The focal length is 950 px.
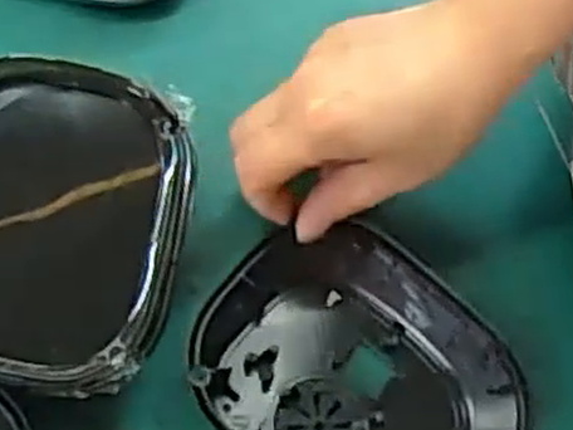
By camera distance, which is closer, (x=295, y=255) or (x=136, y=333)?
(x=136, y=333)

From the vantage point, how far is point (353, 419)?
43.1cm

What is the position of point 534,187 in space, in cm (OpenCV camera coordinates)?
(12.4, -1.4, 49.5)

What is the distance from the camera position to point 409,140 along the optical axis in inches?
15.10

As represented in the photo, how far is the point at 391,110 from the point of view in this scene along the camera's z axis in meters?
0.377

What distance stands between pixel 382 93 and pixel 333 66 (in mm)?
28

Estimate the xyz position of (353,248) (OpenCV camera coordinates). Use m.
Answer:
(0.031, 0.015, 0.452)

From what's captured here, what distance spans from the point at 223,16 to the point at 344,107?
0.142 metres

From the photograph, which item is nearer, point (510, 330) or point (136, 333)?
point (136, 333)

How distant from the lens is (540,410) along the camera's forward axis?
47.9 cm

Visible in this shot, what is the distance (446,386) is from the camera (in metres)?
0.436

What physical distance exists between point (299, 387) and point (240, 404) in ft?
0.091

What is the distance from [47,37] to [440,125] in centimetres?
21.5

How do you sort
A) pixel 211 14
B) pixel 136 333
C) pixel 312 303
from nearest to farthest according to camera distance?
pixel 136 333
pixel 312 303
pixel 211 14

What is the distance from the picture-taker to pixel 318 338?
0.439 meters

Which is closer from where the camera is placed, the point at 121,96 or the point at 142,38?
the point at 121,96

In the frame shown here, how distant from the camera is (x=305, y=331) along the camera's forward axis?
1.440 feet

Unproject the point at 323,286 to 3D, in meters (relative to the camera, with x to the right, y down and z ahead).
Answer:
(0.017, 0.033, 0.450)

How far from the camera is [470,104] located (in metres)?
0.380

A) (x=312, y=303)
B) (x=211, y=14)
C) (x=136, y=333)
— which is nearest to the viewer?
(x=136, y=333)

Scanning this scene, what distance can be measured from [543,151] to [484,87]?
0.128m

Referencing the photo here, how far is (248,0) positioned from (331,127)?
0.148 metres

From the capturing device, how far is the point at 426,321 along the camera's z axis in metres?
0.446
